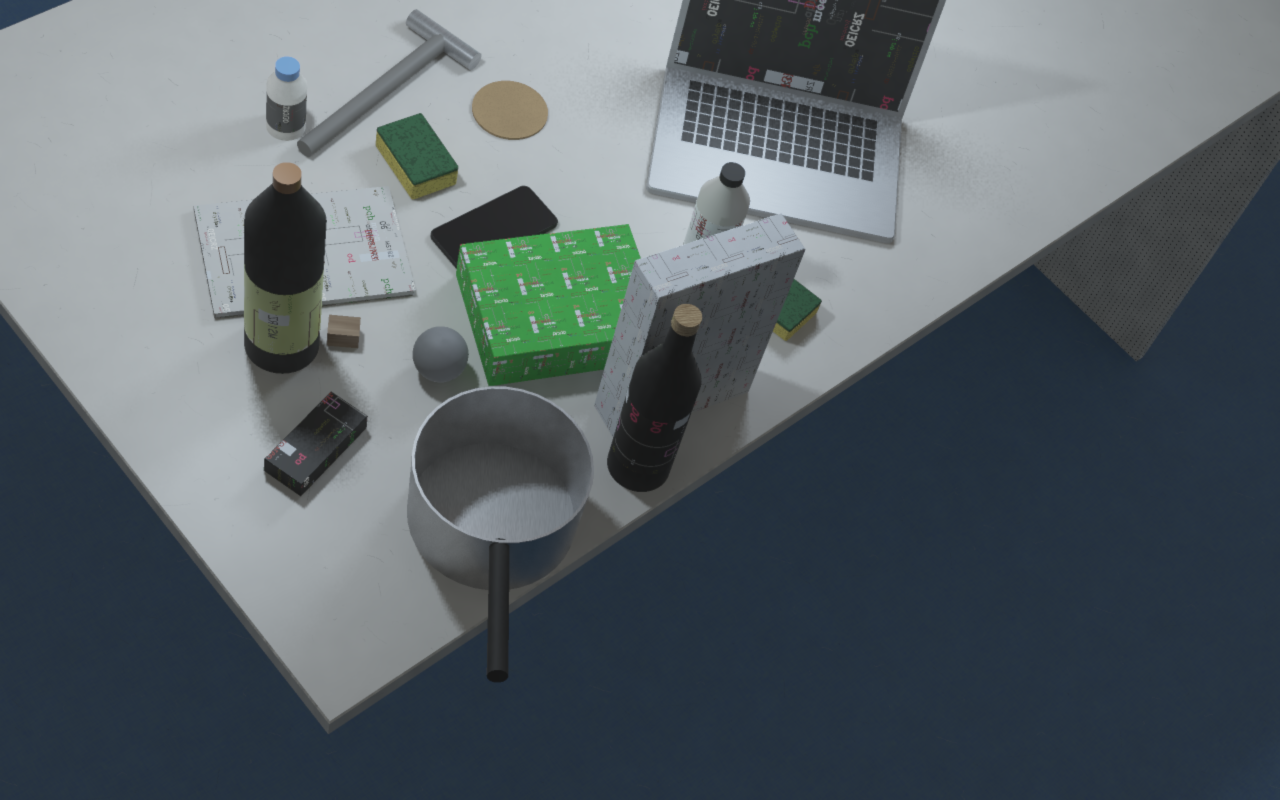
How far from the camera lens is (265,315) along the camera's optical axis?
6.951 ft

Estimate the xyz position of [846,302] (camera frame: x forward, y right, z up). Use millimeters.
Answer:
(2418, 265, 125)

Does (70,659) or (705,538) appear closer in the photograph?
(70,659)

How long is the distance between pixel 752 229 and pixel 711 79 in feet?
1.83

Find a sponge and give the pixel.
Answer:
[416, 156]

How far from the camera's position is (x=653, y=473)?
2.17 m

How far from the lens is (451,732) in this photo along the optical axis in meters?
2.88

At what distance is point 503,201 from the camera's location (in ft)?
7.88

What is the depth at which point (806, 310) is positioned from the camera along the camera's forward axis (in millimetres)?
2365

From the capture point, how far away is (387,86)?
2.45m

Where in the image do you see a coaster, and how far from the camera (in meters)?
(509, 110), 2.493 meters

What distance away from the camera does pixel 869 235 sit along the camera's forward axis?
2474 mm

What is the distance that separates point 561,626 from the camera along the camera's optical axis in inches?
118.71

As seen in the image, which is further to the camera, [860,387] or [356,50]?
[860,387]

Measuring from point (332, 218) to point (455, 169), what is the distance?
169 mm

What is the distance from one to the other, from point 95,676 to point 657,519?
932 mm

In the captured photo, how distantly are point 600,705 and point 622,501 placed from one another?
0.84 m

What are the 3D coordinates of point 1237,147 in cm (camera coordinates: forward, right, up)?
(310.3, 98.3, 41.5)
